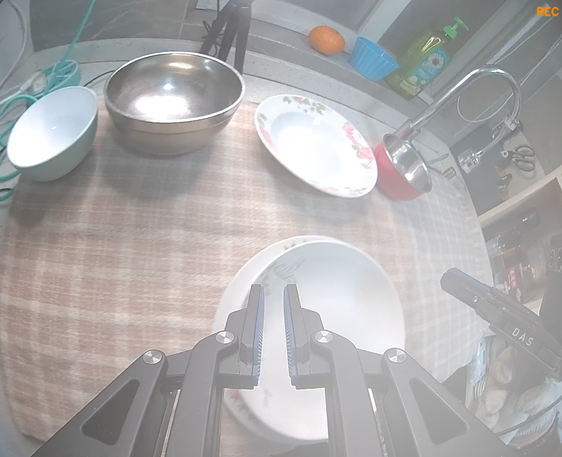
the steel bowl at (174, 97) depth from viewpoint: 23.1 centimetres
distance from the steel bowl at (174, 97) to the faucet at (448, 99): 42.9 centimetres
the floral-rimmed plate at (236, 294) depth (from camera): 17.4 centimetres
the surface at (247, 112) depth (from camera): 30.2 centimetres
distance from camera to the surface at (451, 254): 39.1 centimetres
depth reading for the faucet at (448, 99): 29.0 centimetres
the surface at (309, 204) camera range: 27.6 centimetres
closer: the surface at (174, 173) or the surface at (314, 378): the surface at (314, 378)
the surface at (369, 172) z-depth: 30.4 centimetres
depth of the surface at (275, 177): 27.1 centimetres
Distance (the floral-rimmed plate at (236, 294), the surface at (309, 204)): 14.5 centimetres
